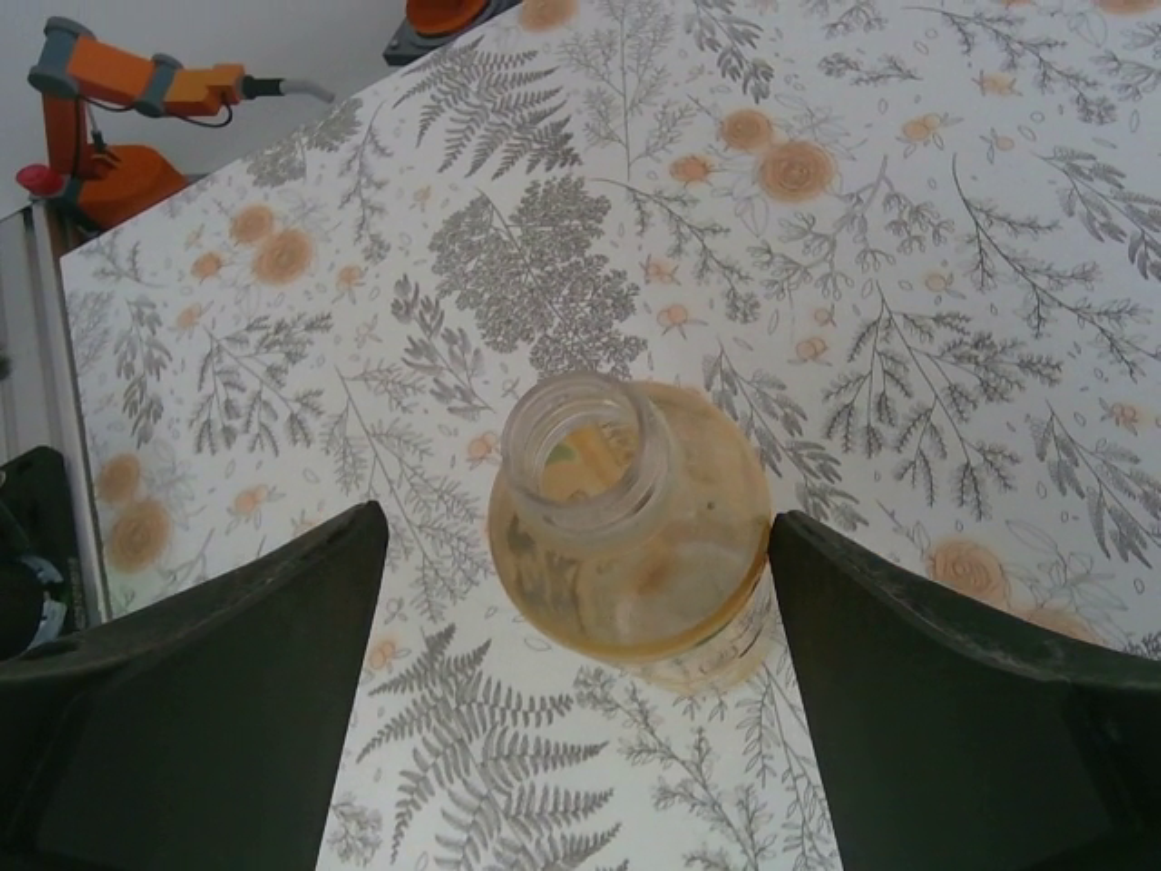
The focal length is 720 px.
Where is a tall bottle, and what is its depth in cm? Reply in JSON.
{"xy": [630, 512], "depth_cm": 12.4}
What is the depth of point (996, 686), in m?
0.069
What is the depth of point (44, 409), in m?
0.436
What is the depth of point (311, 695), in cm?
11.0
